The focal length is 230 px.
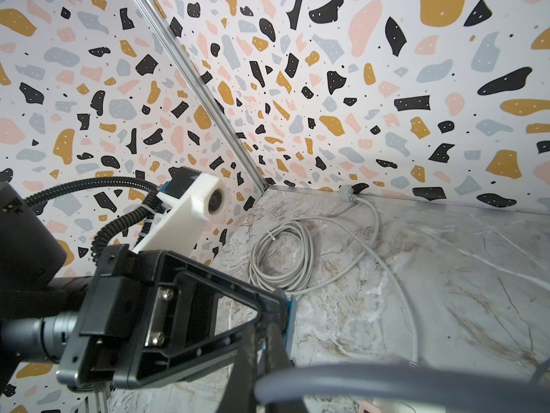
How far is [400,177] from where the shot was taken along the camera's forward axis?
0.52m

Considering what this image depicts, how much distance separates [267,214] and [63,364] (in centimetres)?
63.9

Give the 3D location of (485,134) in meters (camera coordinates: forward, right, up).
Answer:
(0.378, 0.323, 0.104)

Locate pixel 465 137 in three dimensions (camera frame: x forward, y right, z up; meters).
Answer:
(0.396, 0.309, 0.105)

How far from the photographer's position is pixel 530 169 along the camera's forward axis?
1.236 ft

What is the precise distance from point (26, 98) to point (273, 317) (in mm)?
676

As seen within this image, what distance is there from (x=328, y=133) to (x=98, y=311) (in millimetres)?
527

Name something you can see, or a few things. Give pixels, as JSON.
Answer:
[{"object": "grey cable", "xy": [365, 382]}, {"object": "coiled white cord", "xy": [279, 257]}]

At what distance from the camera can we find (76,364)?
0.315ft

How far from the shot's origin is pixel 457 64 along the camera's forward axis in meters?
0.34

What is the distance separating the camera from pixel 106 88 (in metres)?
0.54

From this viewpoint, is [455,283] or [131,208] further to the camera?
[131,208]

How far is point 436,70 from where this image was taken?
353mm

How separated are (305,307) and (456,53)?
44.7 centimetres

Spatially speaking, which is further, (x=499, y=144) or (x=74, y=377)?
(x=499, y=144)

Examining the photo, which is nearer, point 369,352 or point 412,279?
point 369,352

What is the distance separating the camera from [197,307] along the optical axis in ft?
0.47

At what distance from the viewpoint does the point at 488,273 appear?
14.49 inches
